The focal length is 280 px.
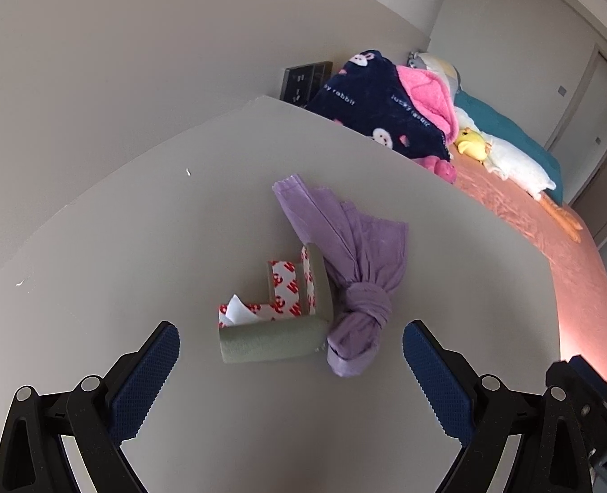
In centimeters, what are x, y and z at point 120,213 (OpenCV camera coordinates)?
(-14.1, -2.7, 18.0)

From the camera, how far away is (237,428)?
11.5 cm

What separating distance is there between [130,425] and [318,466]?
0.10m

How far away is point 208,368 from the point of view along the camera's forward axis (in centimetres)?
13.2

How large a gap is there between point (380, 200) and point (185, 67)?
232 mm

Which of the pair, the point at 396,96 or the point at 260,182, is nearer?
the point at 260,182

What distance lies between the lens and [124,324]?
0.13 meters

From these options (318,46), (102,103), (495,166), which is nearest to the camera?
(102,103)

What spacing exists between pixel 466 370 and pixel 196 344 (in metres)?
0.13

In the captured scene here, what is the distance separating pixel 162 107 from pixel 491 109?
6.522 feet

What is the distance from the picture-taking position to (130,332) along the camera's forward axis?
131 mm

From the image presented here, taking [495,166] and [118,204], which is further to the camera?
[495,166]

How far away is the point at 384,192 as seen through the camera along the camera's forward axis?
10.41 inches

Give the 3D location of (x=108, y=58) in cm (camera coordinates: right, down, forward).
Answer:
(-14.5, -14.4, 13.3)

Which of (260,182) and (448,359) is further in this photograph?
(260,182)

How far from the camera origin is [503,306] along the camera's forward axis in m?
0.21

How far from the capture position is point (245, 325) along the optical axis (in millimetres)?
121

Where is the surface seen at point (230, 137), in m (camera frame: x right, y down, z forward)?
(-0.077, -0.116, 0.271)

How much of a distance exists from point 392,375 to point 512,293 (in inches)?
7.03

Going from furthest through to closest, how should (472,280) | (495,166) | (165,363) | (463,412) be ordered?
1. (495,166)
2. (472,280)
3. (165,363)
4. (463,412)

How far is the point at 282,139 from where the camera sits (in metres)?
0.29

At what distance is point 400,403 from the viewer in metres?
0.14

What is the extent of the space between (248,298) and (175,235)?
7.1cm
